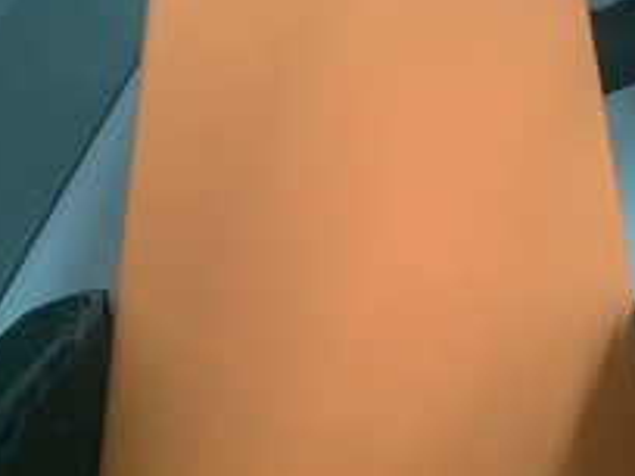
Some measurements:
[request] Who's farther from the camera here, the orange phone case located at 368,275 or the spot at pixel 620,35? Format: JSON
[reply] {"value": "spot at pixel 620,35"}
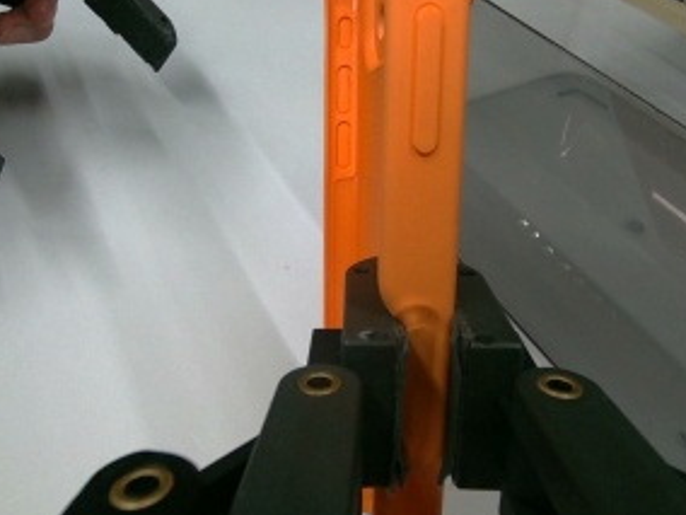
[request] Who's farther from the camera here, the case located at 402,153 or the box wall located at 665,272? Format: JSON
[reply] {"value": "box wall"}
